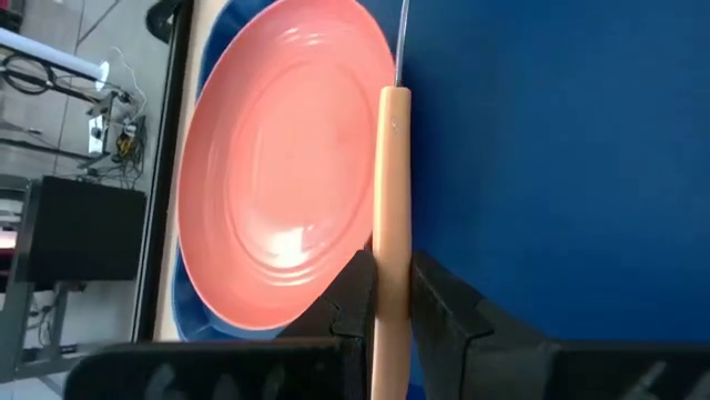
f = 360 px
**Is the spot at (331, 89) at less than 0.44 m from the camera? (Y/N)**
Y

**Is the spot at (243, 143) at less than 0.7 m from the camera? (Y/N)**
Y

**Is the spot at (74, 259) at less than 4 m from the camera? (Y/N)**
Y

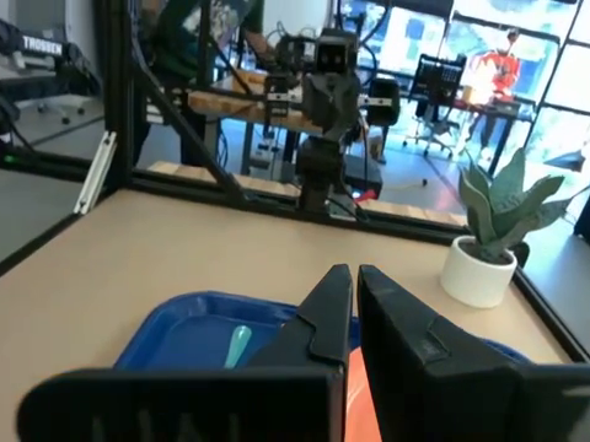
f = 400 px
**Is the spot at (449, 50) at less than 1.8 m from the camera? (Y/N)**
N

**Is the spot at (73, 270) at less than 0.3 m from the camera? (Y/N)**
N

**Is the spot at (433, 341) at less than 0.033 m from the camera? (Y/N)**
N

